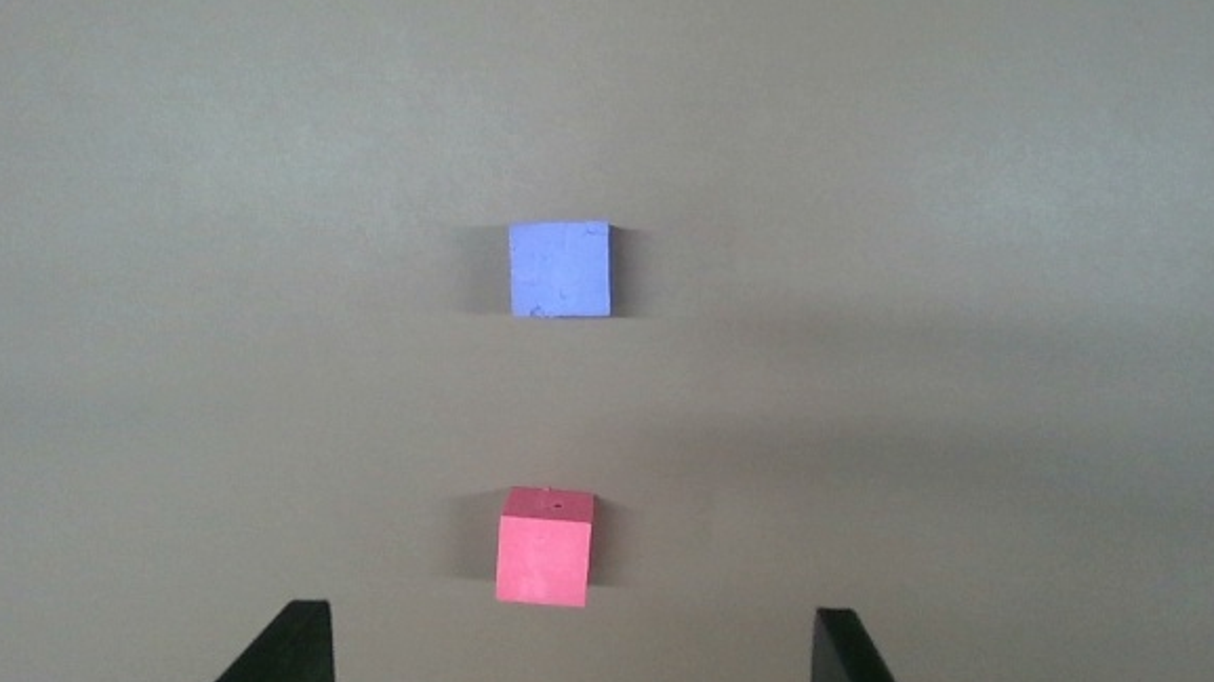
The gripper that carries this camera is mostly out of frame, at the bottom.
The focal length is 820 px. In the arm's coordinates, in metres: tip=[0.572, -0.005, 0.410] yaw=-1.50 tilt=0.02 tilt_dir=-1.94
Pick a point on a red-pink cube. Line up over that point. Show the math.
Red-pink cube: at (545, 525)
Where the gripper would land: (601, 377)
Error right in the image ≈ -0.037 m
Error up in the image ≈ -0.090 m
Image right, in the arm's axes = (cos(yaw), sin(yaw)) = (cos(-1.50), sin(-1.50)) = (0.071, -0.997)
Image up, in the arm's axes = (-sin(yaw), cos(yaw)) = (0.997, 0.071)
Move = error right × image right + error up × image up = -0.037 × (0.071, -0.997) + (-0.090) × (0.997, 0.071) = (-0.092, 0.030) m
Goal = tip + move = (0.572, -0.005) + (-0.092, 0.030) = (0.480, 0.025) m
Length of the move = √((-0.092)² + 0.030²) = 0.097 m
Lined up before the move (within 0.02 m)? 0.097 ≥ 0.02, so no
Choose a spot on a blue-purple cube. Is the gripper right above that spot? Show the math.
Blue-purple cube: at (560, 257)
Where the gripper would land: (601, 377)
Error right in the image ≈ -0.022 m
Error up in the image ≈ 0.084 m
Image right, in the arm's axes = (cos(yaw), sin(yaw)) = (cos(-1.50), sin(-1.50)) = (0.071, -0.997)
Image up, in the arm's axes = (-sin(yaw), cos(yaw)) = (0.997, 0.071)
Move = error right × image right + error up × image up = -0.022 × (0.071, -0.997) + 0.084 × (0.997, 0.071) = (0.082, 0.028) m
Goal = tip + move = (0.572, -0.005) + (0.082, 0.028) = (0.654, 0.023) m
Length of the move = √(0.082² + 0.028²) = 0.087 m
Lined up (within 0.02 m)? 0.087 ≥ 0.02, so no
